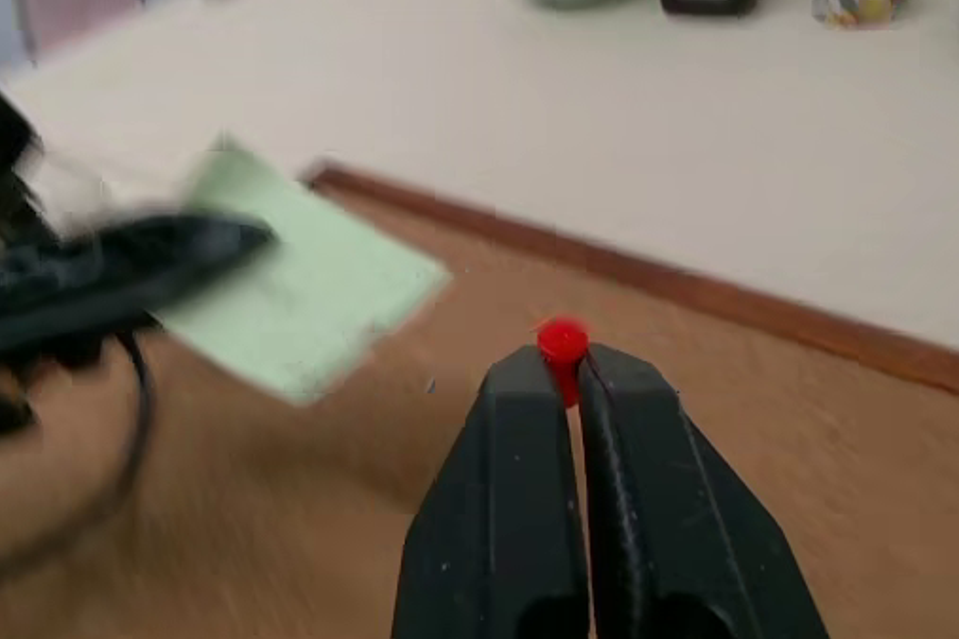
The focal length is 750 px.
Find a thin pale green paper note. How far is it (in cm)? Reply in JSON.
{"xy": [292, 322], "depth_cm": 19.7}
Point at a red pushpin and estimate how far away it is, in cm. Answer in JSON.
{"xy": [560, 339], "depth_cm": 10.2}
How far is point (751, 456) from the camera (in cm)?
23.3
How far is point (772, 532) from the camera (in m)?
0.066
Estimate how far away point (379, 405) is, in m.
0.286
